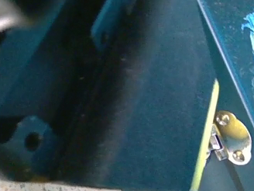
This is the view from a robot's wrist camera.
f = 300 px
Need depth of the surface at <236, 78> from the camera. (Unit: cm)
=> ~12.0 centimeters
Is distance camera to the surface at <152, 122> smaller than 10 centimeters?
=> Yes
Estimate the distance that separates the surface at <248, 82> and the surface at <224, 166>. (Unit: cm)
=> ~3.8 centimeters
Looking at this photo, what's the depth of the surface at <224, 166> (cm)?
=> ~12.2 centimeters
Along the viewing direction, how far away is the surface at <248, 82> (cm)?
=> ~13.0 centimeters
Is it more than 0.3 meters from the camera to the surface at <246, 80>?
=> No
